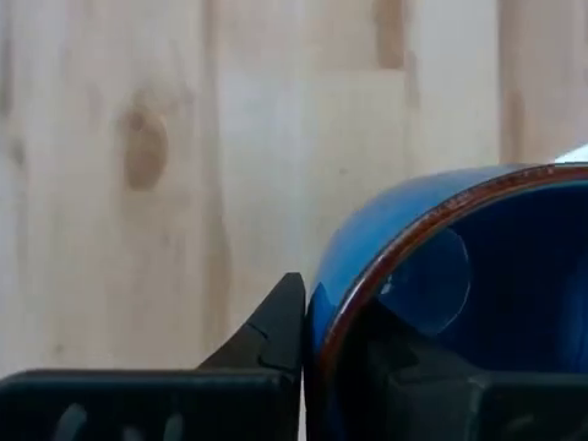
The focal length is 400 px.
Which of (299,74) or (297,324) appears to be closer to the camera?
(297,324)

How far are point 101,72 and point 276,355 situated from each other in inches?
5.77

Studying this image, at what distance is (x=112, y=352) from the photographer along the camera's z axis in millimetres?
157

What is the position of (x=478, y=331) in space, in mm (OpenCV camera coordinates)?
(63, 38, 136)

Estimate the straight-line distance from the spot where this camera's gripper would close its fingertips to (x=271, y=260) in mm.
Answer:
59

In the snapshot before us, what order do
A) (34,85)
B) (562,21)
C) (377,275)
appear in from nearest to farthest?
1. (377,275)
2. (34,85)
3. (562,21)

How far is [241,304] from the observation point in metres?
0.17

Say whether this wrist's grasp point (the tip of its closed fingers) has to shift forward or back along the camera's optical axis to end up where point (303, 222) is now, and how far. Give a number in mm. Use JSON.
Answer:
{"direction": "forward", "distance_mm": 59}

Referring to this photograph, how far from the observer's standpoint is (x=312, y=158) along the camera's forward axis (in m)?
0.17

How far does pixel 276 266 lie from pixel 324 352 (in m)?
0.10

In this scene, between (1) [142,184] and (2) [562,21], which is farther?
(2) [562,21]

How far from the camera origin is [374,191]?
0.17 metres

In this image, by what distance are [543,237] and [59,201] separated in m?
0.17

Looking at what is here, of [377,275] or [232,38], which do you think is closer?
[377,275]

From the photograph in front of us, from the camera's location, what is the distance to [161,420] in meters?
0.04

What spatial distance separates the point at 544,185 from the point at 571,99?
156mm

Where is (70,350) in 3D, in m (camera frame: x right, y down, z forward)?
(-0.090, 0.052, 0.155)

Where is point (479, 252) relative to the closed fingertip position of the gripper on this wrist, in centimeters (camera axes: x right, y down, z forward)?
(5.7, -0.9, 2.9)

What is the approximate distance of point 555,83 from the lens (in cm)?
18.5

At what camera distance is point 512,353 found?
0.12m

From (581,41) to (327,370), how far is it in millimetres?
205

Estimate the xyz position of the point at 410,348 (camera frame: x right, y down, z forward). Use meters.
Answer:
(0.019, 0.021, 0.066)

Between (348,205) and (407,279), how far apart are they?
0.04m

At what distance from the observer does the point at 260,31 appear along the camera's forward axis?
167mm

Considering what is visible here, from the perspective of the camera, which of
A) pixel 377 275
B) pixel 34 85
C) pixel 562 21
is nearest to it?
pixel 377 275

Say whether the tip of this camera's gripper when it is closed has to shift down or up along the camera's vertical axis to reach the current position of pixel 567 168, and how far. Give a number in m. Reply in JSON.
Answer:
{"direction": "up", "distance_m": 0.029}

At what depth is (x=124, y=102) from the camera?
0.523 ft
